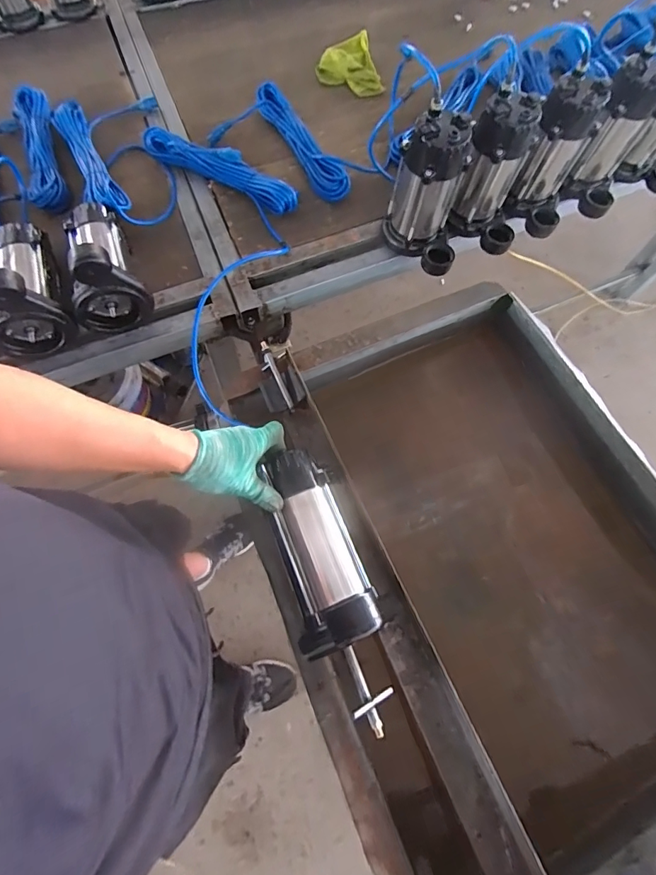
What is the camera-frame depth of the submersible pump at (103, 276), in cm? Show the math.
Edges: (73, 208), (129, 330)
Actual span parallel to the image plane ≈ 22.9 cm
Span in pixels = √((129 - 73)² + (330 - 208)²) = 134 px
Focal length ≈ 440 px
Distance from the camera = focal length × actual span / span in pixels = 440 × 22.9 / 134 = 75.2 cm
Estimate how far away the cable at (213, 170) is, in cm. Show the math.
Edges: (144, 131), (298, 204)
Actual span parallel to the image plane ≈ 35.1 cm
Span in pixels = √((298 - 144)² + (204 - 131)²) = 170 px
Distance from the camera = focal length × actual span / span in pixels = 440 × 35.1 / 170 = 90.8 cm
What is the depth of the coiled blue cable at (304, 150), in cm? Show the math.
Edges: (262, 83), (343, 200)
Actual span parallel to the image plane ≈ 31.2 cm
Span in pixels = √((343 - 262)² + (200 - 83)²) = 142 px
Distance from the camera = focal length × actual span / span in pixels = 440 × 31.2 / 142 = 96.7 cm
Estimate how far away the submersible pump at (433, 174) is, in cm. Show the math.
Edges: (449, 111), (404, 254)
Actual span parallel to the image plane ≈ 26.0 cm
Span in pixels = √((449 - 404)² + (254 - 111)²) = 150 px
Distance from the camera = focal length × actual span / span in pixels = 440 × 26.0 / 150 = 76.3 cm
